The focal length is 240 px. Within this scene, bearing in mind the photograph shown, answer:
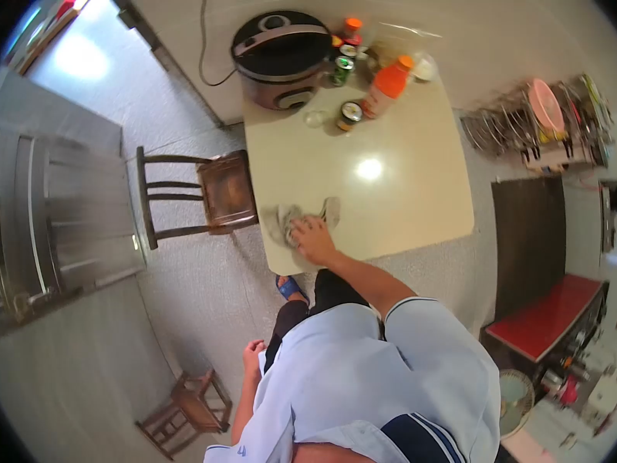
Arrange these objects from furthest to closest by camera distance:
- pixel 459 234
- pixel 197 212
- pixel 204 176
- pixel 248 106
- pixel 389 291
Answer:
1. pixel 197 212
2. pixel 204 176
3. pixel 459 234
4. pixel 248 106
5. pixel 389 291

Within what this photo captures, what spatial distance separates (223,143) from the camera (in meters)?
1.170

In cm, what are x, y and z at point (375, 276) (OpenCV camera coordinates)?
(13.7, 9.2, 46.2)

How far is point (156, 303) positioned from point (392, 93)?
5.089ft

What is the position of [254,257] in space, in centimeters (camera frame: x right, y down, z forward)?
(-29.4, 14.2, 125.4)

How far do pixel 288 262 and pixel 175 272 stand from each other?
886 mm

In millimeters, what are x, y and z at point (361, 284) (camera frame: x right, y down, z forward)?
(113, 113, 484)

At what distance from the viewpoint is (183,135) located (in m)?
1.147

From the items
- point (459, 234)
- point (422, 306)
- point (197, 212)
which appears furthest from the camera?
point (197, 212)

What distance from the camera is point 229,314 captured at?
1249mm

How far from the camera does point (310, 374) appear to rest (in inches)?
11.31

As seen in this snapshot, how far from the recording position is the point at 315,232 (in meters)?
0.655

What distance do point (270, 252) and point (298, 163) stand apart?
0.908 feet

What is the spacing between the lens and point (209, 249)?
1.230 m

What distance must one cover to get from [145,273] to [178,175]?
60.9 centimetres

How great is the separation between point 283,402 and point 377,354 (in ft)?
0.458

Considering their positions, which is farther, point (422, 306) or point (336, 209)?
point (336, 209)

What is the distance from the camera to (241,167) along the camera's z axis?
961 millimetres

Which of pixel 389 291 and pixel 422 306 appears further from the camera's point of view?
pixel 389 291

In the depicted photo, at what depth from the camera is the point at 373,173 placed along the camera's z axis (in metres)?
0.727

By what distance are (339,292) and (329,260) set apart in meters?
0.286

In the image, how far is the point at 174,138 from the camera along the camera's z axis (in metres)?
1.153

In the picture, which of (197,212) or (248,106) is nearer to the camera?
(248,106)
